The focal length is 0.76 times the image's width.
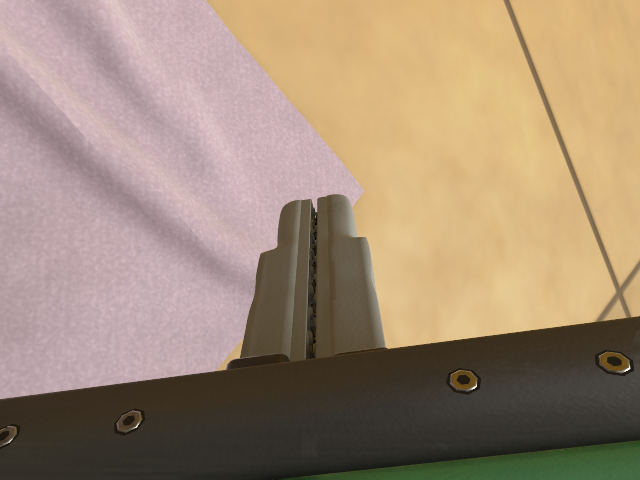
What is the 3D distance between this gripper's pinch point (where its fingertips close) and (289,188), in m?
0.154

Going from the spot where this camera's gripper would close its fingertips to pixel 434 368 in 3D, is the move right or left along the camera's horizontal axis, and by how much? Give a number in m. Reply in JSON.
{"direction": "right", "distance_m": 0.017}

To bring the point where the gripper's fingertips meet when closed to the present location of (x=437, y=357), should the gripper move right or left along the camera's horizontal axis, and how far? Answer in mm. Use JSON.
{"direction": "right", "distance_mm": 18}

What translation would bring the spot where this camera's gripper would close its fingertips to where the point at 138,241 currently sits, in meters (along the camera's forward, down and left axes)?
(0.095, 0.006, 0.097)

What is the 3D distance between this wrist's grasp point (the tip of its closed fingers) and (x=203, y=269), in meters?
0.131

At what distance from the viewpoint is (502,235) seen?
43.1 cm

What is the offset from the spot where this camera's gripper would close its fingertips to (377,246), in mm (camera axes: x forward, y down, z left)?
(187, 10, -42)

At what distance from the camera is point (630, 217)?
22.14 inches

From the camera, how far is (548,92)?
0.492 meters

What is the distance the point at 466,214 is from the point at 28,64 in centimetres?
32.1

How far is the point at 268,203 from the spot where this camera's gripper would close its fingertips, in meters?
0.145

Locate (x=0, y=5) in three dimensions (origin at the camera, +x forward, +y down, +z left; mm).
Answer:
(235, -113, 154)

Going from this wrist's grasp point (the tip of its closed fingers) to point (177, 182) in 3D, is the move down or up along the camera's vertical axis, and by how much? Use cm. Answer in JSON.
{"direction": "up", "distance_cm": 2.6}

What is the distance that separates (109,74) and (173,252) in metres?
0.099

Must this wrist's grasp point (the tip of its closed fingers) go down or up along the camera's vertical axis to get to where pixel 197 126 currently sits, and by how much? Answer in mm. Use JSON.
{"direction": "up", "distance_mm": 59}

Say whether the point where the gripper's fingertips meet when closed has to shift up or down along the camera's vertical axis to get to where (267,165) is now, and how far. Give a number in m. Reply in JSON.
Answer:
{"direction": "up", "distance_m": 0.041}

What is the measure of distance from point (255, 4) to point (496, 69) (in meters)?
0.244

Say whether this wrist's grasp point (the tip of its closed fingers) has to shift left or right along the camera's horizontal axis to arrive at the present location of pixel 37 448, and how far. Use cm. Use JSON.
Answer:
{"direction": "left", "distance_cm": 4.2}

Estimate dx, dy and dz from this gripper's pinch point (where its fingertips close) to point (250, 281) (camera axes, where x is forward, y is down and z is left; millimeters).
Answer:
(119, 30, 40)

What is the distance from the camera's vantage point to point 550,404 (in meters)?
0.064
